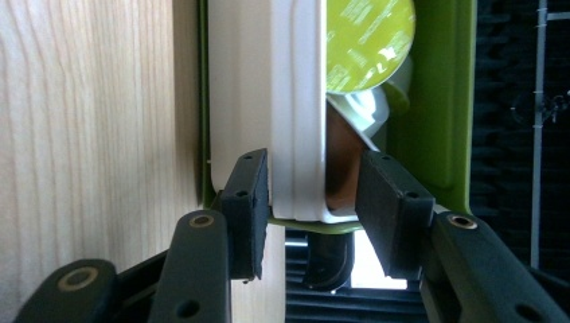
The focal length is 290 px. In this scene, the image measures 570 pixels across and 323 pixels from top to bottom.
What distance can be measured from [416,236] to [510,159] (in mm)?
2597

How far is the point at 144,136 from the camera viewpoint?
0.104m

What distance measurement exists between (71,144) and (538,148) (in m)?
2.726

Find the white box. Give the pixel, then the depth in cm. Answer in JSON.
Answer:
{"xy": [269, 101], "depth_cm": 9.8}

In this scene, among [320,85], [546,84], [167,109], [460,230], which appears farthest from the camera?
[546,84]

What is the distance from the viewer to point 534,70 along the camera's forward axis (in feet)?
6.818

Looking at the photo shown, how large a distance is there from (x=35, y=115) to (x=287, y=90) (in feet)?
0.216

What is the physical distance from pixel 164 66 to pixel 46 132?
0.060m

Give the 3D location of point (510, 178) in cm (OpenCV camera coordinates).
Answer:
(164.0, 12.4, 210.7)

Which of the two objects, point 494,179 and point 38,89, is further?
point 494,179

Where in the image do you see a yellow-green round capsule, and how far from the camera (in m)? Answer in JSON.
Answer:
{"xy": [366, 43], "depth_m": 0.100}

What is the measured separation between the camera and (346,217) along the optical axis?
101mm

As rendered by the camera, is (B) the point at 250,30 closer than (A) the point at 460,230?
No

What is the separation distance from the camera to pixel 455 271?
56mm

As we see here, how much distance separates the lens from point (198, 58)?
0.143 metres

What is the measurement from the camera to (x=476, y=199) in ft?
7.093

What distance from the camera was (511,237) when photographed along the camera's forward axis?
6.894ft

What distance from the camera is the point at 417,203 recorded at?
68 mm

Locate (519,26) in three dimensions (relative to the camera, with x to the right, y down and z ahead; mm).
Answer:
(1717, -986, 2121)
